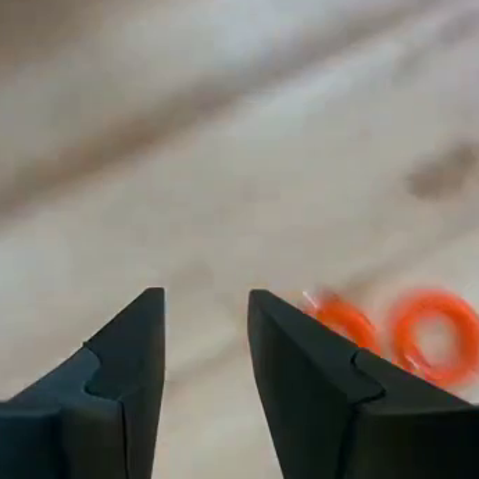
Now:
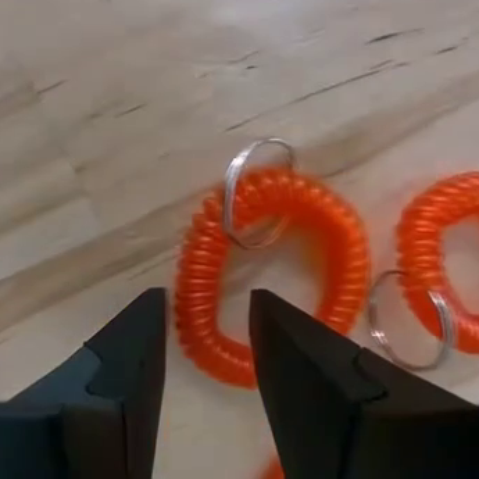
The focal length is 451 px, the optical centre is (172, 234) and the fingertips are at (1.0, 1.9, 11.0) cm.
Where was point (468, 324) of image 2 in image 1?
[432, 374]
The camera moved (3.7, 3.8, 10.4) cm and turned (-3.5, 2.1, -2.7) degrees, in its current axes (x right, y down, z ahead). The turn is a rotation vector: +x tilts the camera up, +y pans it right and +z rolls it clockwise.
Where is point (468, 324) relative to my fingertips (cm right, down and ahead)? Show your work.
Same point in image 1: (432, 374)
Lens distortion: small
Without the rotation = (432, 374) rotated by (3.5, -2.1, 2.7) degrees = (400, 353)
Parallax in x = 400 - 468 = -68 px
Pixels from centre = 400 - 172 = 228 px
Depth = (focal length * move right - pixels from centre * move ahead) / parallax = (451 * 3.7 - 228 * 10.4) / (-68) = (1668.7 - 2371.2) / (-68) = -702.5 / (-68) = 10.3 cm
Right of the camera = (x - centre x) * depth / focal length = (468 - 172) * 10.3 / 451 = 6.8 cm
Down from the camera = (y - centre y) * depth / focal length = (324 - 234) * 10.3 / 451 = 2.1 cm
From the fingertips = (right, down, depth) - fingertips = (6.8, 2.1, 10.3) - (1.0, 1.9, 11.0) = (5.8, 0.2, -0.7) cm
Would closing now pinch that exact spot? no
